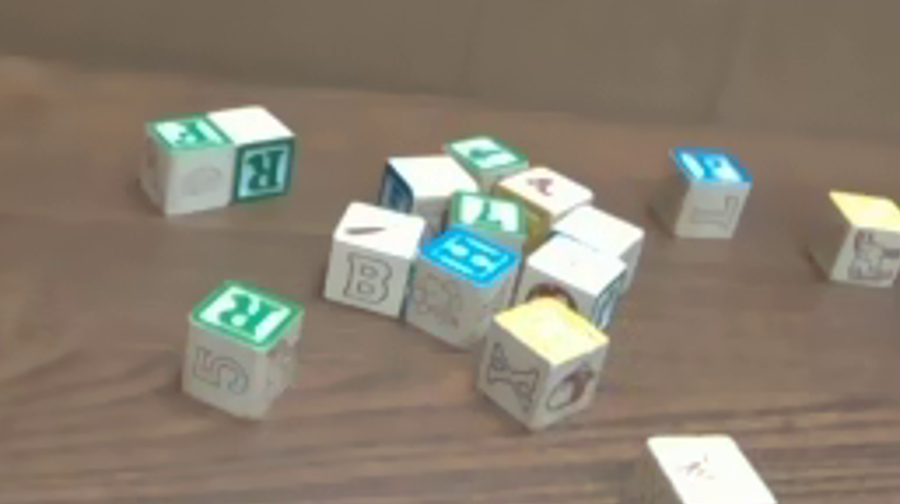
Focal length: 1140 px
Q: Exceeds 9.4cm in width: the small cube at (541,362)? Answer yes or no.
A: no
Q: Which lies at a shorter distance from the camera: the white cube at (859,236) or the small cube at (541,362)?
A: the small cube
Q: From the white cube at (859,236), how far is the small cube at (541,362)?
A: about 207mm
